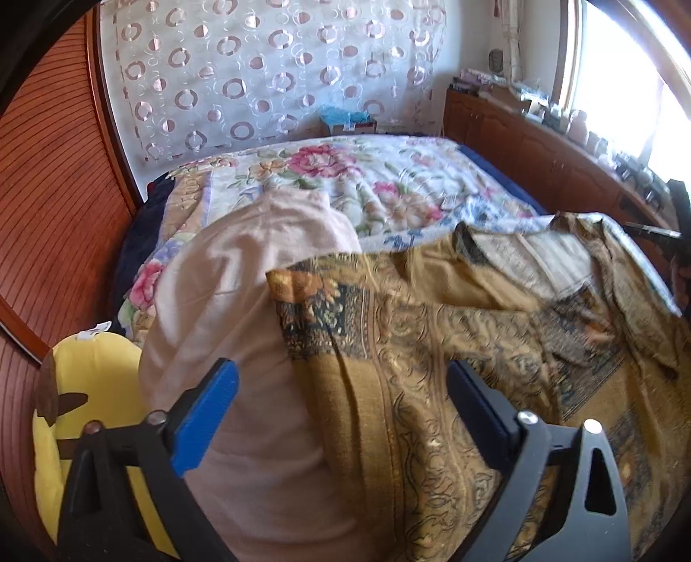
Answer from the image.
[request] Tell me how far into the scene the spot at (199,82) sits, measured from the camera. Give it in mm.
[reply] 1074mm
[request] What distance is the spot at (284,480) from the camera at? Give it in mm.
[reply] 89mm
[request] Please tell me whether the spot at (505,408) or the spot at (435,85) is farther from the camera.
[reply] The spot at (435,85)
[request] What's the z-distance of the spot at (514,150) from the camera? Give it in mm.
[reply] 1220mm
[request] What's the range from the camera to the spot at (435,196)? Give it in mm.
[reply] 766mm
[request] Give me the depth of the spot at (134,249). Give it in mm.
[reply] 521mm
